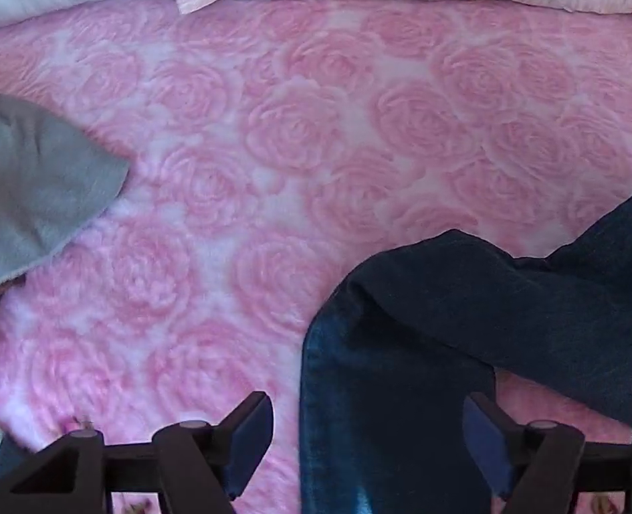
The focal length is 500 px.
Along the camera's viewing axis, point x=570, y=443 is 8.4 cm out.
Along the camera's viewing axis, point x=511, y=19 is 72.1 cm out.
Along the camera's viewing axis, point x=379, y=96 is 61.7 cm out.
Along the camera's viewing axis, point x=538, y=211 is 53.6 cm out.
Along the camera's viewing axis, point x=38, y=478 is 7.6 cm out.
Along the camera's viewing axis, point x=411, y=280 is 42.3 cm out.
